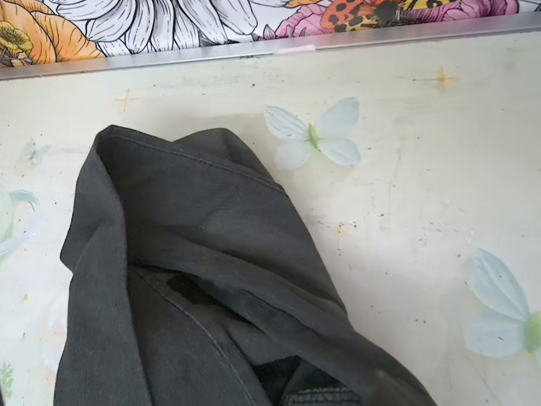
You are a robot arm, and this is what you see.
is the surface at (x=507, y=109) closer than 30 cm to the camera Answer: no
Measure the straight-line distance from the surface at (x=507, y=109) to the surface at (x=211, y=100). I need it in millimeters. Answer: 308
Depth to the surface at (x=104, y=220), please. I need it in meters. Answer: 0.297
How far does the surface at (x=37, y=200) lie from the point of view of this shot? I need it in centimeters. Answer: 42.7
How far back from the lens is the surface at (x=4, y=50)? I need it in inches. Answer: 20.2
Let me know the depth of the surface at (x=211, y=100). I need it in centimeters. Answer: 46.3
